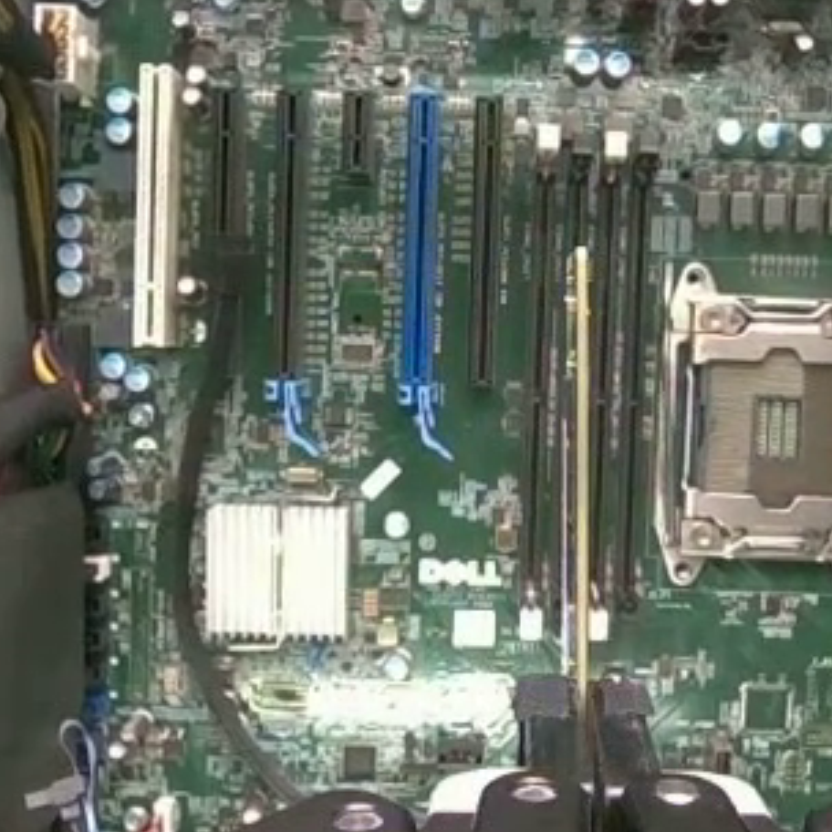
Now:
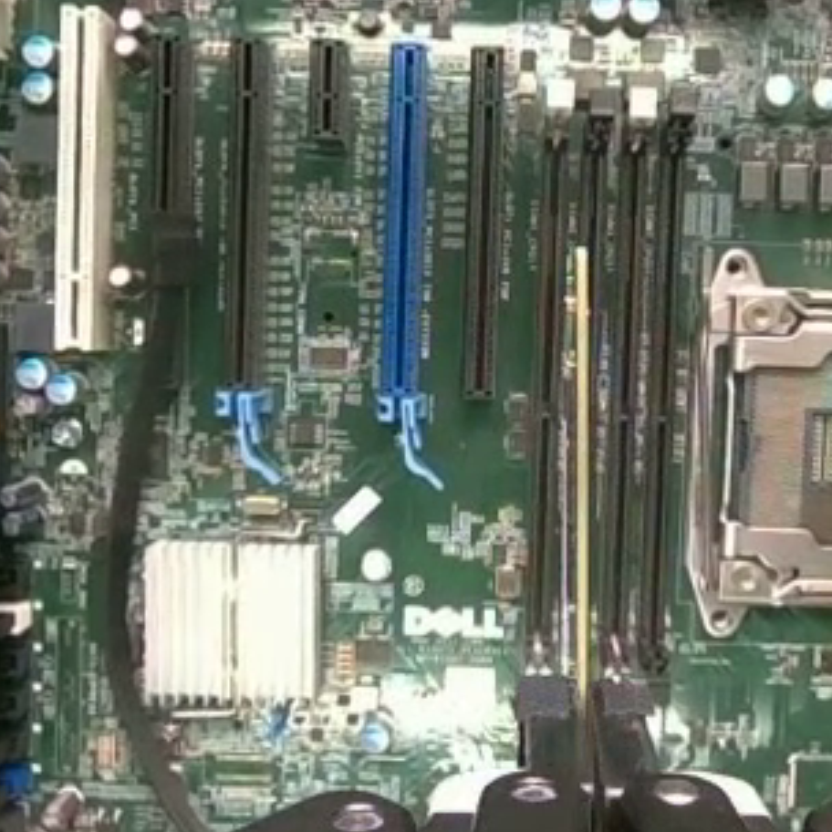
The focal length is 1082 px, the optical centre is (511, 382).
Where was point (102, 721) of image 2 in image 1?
[168, 654]
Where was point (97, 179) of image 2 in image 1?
[168, 206]
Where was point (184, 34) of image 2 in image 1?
[239, 86]
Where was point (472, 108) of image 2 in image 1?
[476, 146]
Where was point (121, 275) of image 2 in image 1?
[187, 284]
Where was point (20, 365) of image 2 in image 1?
[103, 359]
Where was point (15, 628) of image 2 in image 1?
[97, 576]
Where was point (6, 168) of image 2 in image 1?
[92, 196]
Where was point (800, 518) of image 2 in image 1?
[748, 486]
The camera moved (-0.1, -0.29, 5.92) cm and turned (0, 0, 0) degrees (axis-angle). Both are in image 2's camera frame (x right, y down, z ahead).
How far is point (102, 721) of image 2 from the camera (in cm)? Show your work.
In image 1: (168, 654)
Lens distortion: small
Corrected for the turn = (168, 654) rotated by (0, 0, 0) degrees = (168, 654)
Parallax in y = 654 − 721 = -67 px
Pixels from centre = 654 − 382 = 272 px
Depth = (focal length × move down − pixels from centre × move ahead) / parallax = (1082 × (-0.29) − 272 × 5.92) / (-67) = (-313.78 − 1610.24) / (-67) = -1924.02 / (-67) = 28.7 cm
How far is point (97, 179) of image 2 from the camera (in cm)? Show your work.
In image 1: (168, 206)
Lens distortion: small
Corrected for the turn = (168, 206) rotated by (0, 0, 0) degrees = (168, 206)
Parallax in x = 168 − 97 = 71 px
Pixels from centre = 168 − 511 = -343 px
Depth = (focal length × move right − pixels from centre × move ahead) / parallax = (1082 × (-0.1) − (-343) × 5.92) / 71 = (-108.2 − (-2030.56)) / 71 = 1922.36 / 71 = 27.1 cm
